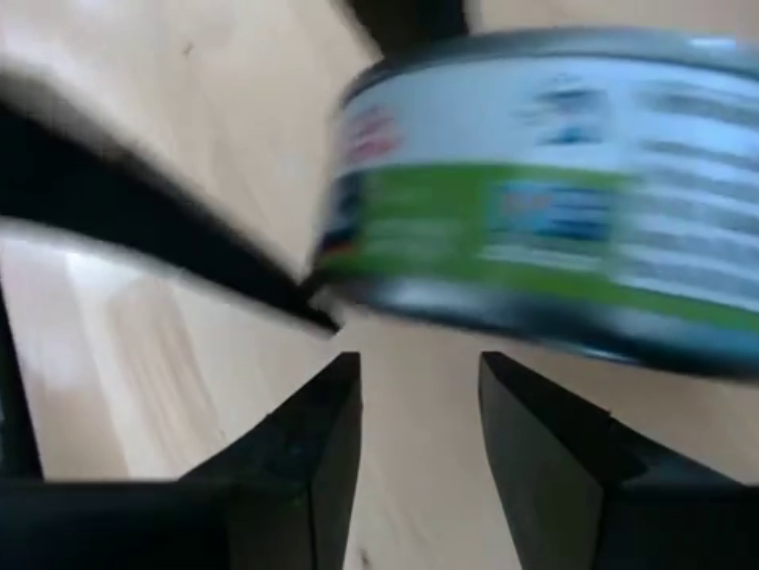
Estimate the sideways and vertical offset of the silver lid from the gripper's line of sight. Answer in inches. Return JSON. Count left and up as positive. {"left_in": -1.0, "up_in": 2.3}
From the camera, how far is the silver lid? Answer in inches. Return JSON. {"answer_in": 2.1}
